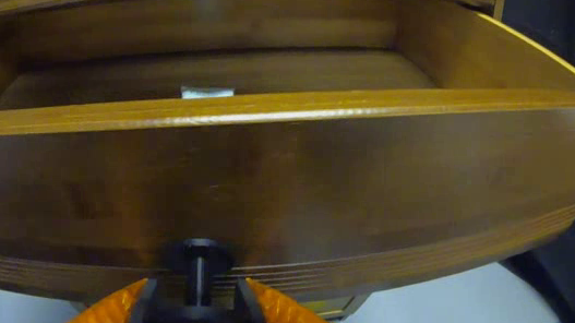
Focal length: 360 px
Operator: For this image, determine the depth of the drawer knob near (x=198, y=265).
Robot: Roughly 5 inches from the viewpoint.
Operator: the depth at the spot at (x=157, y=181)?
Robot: I'd say 4 inches.
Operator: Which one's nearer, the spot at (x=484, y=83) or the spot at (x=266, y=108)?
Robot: The spot at (x=266, y=108) is the nearer one.
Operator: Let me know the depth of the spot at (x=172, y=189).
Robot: Somewhere near 4 inches.
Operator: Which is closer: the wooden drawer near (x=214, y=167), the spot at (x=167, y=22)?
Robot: The wooden drawer near (x=214, y=167), by the look of it.
